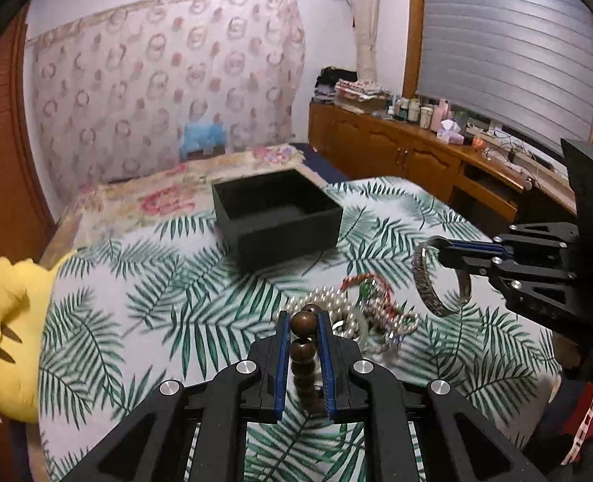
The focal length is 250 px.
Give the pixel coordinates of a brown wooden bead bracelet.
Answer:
(302, 346)

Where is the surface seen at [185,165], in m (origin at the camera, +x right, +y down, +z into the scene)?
(-0.625, -0.430, 1.277)

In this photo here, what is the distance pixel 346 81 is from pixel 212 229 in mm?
1836

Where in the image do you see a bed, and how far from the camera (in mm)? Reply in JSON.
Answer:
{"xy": [162, 191], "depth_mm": 1071}

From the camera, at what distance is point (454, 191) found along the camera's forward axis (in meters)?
1.15

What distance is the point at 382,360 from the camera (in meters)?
0.20

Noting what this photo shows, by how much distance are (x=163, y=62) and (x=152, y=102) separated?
0.34 metres

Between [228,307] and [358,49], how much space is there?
2.32 metres

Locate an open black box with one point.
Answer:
(278, 215)

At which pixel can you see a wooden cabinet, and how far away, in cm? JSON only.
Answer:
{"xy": [427, 158], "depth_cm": 123.1}

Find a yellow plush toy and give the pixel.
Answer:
(7, 329)

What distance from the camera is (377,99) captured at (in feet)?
5.12

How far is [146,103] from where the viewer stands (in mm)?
1461

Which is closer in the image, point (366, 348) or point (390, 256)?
point (366, 348)

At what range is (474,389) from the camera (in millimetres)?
163

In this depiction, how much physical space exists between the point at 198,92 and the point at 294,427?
2132 mm

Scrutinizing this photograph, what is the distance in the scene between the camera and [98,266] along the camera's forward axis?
27.0cm

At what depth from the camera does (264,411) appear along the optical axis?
0.06 m

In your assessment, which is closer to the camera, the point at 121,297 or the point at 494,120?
the point at 121,297

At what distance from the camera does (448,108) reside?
3.944 ft

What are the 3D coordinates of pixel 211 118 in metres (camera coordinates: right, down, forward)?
(-0.700, -1.007, 1.804)
